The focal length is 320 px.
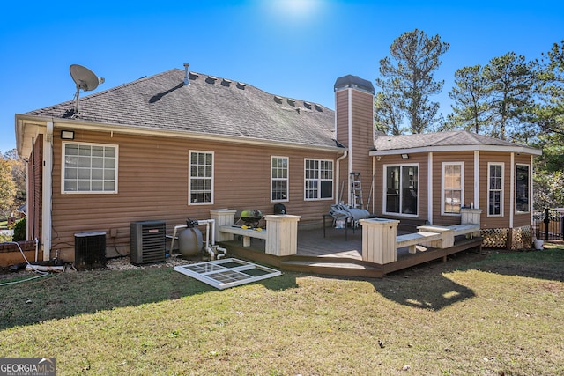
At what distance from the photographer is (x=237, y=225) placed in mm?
8383

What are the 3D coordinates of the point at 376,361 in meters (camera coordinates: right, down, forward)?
(0.89, 1.63, 2.97)

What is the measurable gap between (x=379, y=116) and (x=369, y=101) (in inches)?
517

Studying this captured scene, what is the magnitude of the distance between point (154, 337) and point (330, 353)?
1.84m

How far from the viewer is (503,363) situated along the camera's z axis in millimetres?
2984

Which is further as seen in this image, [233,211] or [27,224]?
[27,224]

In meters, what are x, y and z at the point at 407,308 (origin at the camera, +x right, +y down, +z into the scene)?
(1.76, 1.69, 4.43)

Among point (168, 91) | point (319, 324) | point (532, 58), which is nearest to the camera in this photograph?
point (319, 324)

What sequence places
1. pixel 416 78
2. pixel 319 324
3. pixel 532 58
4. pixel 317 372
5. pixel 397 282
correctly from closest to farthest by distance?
pixel 317 372
pixel 319 324
pixel 397 282
pixel 532 58
pixel 416 78

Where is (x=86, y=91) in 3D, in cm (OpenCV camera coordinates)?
(-414, -206, 671)

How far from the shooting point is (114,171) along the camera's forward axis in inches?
275

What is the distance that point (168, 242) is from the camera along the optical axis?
7797 millimetres

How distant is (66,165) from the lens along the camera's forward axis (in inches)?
254

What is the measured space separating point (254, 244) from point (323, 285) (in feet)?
8.97

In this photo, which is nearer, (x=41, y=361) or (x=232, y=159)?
(x=41, y=361)

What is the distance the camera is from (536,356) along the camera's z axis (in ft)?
10.3

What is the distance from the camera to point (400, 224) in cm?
1070

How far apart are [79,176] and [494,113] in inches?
940

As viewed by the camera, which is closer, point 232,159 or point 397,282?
point 397,282

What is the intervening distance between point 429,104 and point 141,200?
21.9m

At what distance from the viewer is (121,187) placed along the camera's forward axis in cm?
704

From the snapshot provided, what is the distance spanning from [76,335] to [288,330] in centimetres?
227

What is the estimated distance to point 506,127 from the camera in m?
20.9
